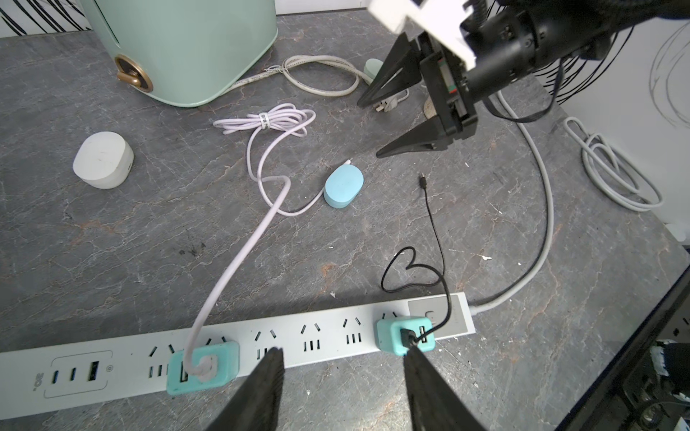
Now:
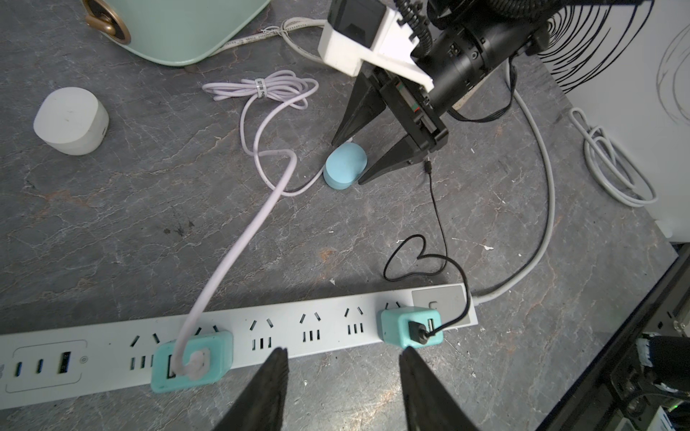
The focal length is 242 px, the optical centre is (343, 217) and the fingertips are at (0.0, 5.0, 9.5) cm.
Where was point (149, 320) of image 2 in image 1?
[165, 333]
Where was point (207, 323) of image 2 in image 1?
[216, 334]
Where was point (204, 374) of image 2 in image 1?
[212, 377]
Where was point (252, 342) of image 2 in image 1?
[257, 352]
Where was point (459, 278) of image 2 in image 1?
[458, 289]
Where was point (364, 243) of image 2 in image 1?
[363, 257]
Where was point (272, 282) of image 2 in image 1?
[276, 297]
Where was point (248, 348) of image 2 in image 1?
[253, 358]
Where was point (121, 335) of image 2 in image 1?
[141, 346]
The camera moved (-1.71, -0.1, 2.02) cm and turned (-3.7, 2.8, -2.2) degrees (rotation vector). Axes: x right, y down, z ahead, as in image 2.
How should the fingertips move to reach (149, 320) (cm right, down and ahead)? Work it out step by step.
Same point in image 1: (165, 333)
Lens distortion: small
With the camera's turn undone = (165, 333) rotated by (3.7, -2.8, 2.2) degrees = (147, 311)
Parallax in y = 311 - 320 = -9 px, too small to triangulate
Depth ≈ 18.9 cm
Right of the camera ≈ -15.2 cm
Down from the camera ≈ 7.6 cm
Offset = (right, down, depth) - fingertips = (-15.2, 7.6, 18.9) - (0.0, 5.0, 9.5) = (-15.2, 2.6, 9.4) cm
Between the fingers? no
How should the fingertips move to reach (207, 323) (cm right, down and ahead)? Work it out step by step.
Same point in image 1: (216, 334)
Lens distortion: small, but non-square pixels can throw off triangulation
Depth ≈ 19.8 cm
Right of the camera ≈ -11.2 cm
Down from the camera ≈ 8.1 cm
Offset = (right, down, depth) - fingertips = (-11.2, 8.1, 19.8) - (0.0, 5.0, 9.5) = (-11.2, 3.1, 10.3) cm
Between the fingers? no
